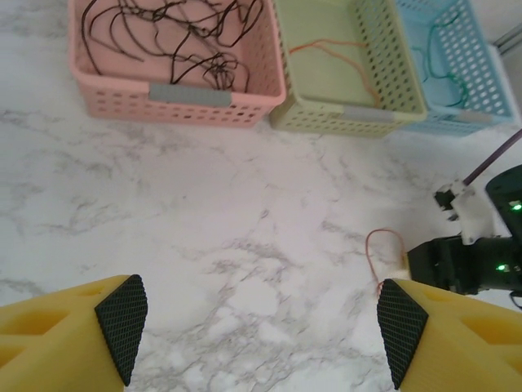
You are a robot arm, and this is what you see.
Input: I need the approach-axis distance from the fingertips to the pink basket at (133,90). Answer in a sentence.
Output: The remaining forward travel before the fingers are even with the pink basket at (133,90) is 22.4 centimeters.
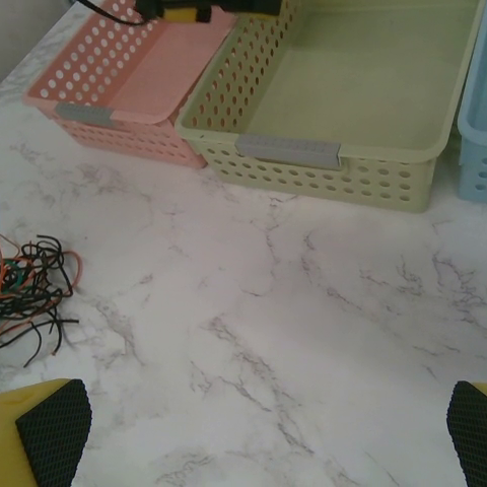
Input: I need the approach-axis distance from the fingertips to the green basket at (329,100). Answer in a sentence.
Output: The remaining forward travel before the fingers are even with the green basket at (329,100) is 36.0 centimeters.
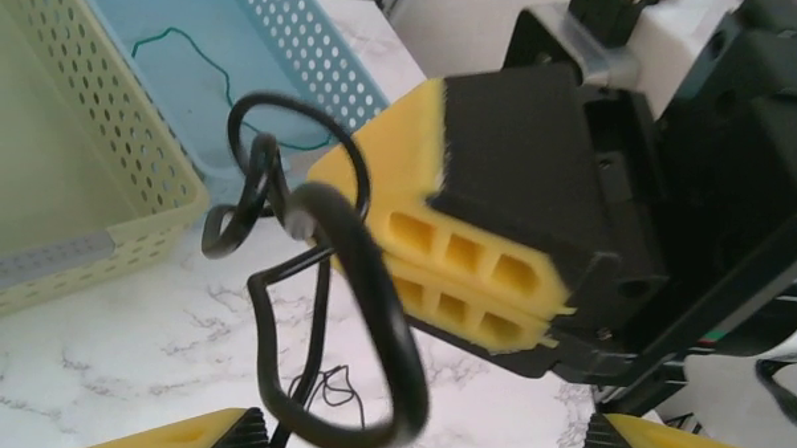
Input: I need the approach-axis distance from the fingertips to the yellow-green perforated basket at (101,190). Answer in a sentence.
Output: The remaining forward travel before the fingers are even with the yellow-green perforated basket at (101,190) is 27.9 centimeters.
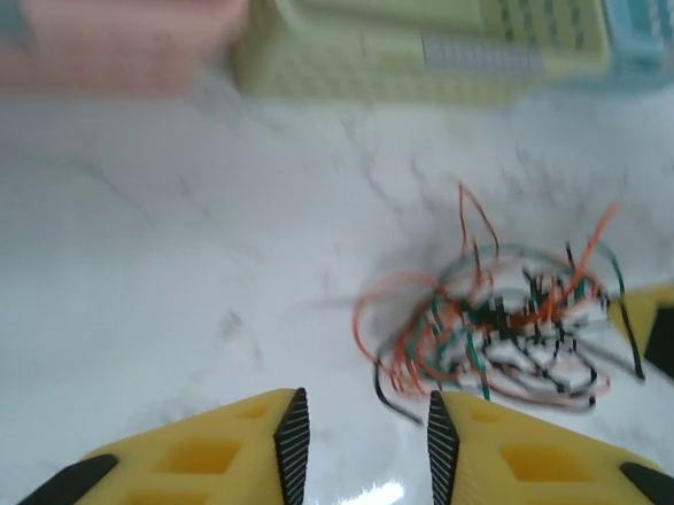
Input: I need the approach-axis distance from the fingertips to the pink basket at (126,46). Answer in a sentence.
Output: The remaining forward travel before the fingers are even with the pink basket at (126,46) is 10.7 centimeters.
